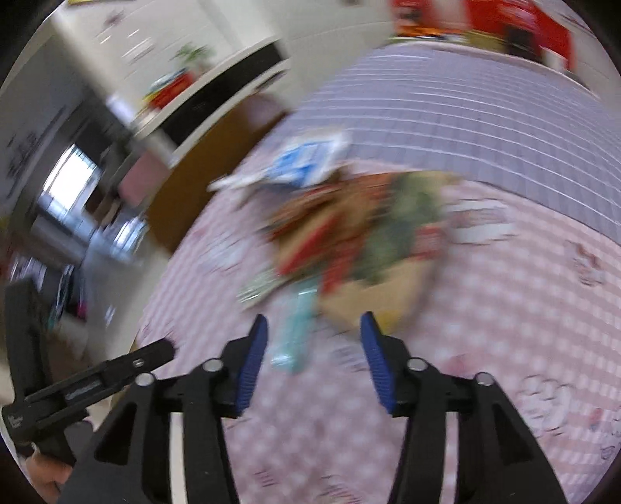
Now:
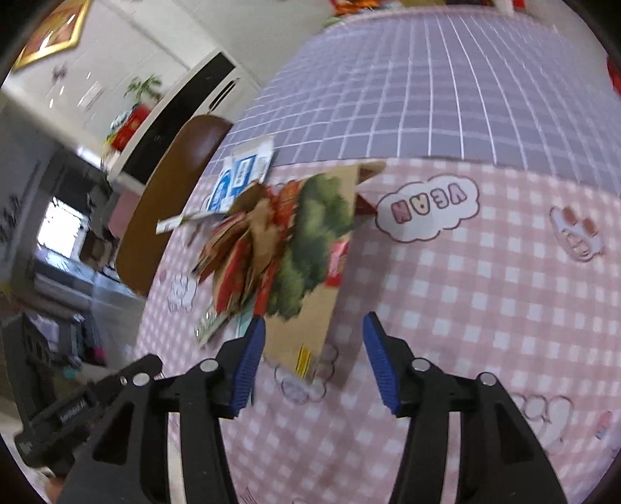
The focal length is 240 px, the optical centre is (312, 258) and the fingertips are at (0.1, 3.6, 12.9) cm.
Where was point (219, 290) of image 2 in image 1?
[290, 252]
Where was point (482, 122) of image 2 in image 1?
[524, 163]
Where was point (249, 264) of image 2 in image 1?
[333, 232]
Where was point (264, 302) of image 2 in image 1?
[340, 270]
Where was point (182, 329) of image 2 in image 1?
[219, 290]
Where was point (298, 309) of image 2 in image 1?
[375, 280]
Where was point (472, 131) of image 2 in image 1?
[517, 170]
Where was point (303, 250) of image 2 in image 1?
[388, 231]
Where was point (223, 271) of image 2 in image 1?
[298, 236]
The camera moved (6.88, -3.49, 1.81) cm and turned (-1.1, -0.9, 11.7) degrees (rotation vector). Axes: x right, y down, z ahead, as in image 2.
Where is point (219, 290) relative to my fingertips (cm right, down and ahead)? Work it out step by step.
Match in image 1: (290, 252)
Lens distortion: too large to triangulate
Depth by eye ≈ 20.4 cm
Right of the camera ≈ -8.5 cm
Down from the camera ≈ 2.9 cm
From the fingertips = (right, down, depth) − fingertips = (-8.5, 2.9, 20.4) − (0.1, 3.6, 12.9) = (-8.6, -0.7, 7.5) cm
Between the fingers? no
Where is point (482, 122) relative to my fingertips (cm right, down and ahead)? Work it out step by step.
Match in image 1: (524, 163)
Lens distortion: too large to triangulate
Depth by eye ≈ 17.7 cm
Right of the camera ≈ 18.3 cm
Down from the camera ≈ -14.7 cm
From the fingertips = (right, down, depth) − fingertips = (18.3, -14.7, 17.7) − (0.1, 3.6, 12.9) = (18.2, -18.3, 4.8) cm
Between the fingers? no
